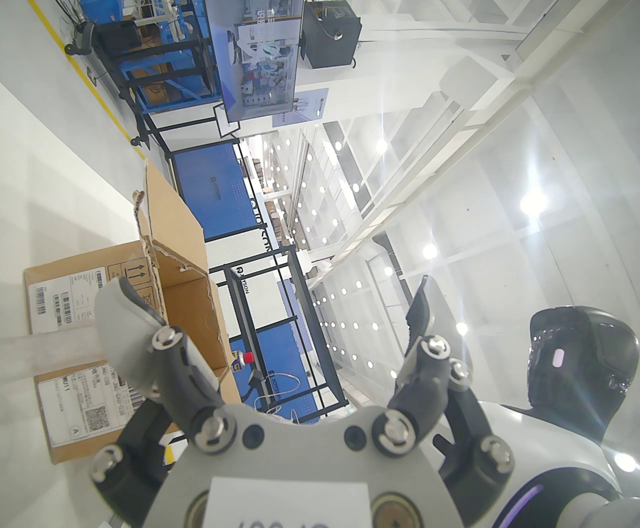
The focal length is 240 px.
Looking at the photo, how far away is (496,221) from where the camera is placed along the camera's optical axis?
4.66 meters

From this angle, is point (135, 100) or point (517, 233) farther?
point (517, 233)

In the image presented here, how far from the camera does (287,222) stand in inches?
236.60

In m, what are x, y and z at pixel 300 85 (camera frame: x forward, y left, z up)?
(3.201, 0.068, 2.515)

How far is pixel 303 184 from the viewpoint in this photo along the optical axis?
6.00 meters

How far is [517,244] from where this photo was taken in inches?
176.67

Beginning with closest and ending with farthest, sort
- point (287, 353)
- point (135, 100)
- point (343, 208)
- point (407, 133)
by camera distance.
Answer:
1. point (135, 100)
2. point (287, 353)
3. point (407, 133)
4. point (343, 208)

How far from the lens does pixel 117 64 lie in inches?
78.93

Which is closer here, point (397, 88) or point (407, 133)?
point (397, 88)

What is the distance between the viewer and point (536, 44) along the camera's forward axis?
3.32 metres

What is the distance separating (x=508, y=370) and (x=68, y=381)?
6.68 meters

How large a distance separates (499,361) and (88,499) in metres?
6.66

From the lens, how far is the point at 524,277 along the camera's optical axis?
4470 millimetres

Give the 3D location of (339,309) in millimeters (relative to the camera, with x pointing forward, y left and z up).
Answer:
(6713, -952, -1158)

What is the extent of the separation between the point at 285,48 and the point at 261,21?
34.6 cm

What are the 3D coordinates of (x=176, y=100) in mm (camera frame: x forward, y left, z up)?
(2858, 1603, 2090)

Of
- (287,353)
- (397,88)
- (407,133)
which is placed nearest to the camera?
(287,353)

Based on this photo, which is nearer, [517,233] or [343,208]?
[517,233]

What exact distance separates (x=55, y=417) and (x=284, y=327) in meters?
3.09

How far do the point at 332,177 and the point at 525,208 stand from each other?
12.986ft

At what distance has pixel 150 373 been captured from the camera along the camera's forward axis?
0.269 feet

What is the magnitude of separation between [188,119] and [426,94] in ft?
13.13

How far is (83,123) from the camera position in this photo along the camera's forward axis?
5.297ft
